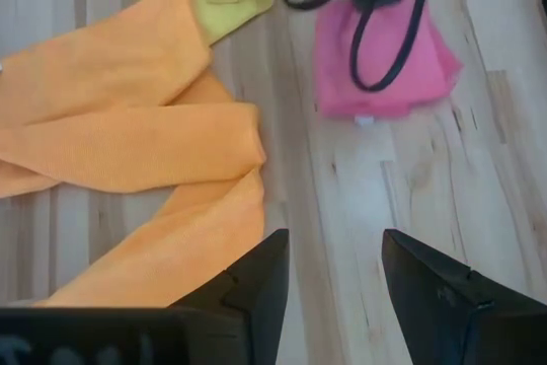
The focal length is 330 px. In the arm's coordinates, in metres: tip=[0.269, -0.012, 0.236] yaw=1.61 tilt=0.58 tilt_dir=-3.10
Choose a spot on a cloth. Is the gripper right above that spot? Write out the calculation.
Cloth: pixel (111, 116)
Going straight down, the gripper lands at: (316, 252)
Offset right in the picture ≈ -0.224 m
Offset up in the picture ≈ 0.147 m
Picture right, in the arm's axes = (cos(yaw), sin(yaw)) = (cos(1.61), sin(1.61)) = (-0.039, 0.999)
Picture up, in the arm's axes = (-sin(yaw), cos(yaw)) = (-0.999, -0.039)
Move = offset right × picture right + offset up × picture up = -0.224 × (-0.039, 0.999) + 0.147 × (-0.999, -0.039) = (-0.138, -0.230) m
New position = tip + move = (0.269, -0.012) + (-0.138, -0.230) = (0.131, -0.242) m
Length of the move = √((-0.138)² + (-0.230)²) = 0.268 m
Lined up (within 0.02 m)? 0.268 ≥ 0.02, so no
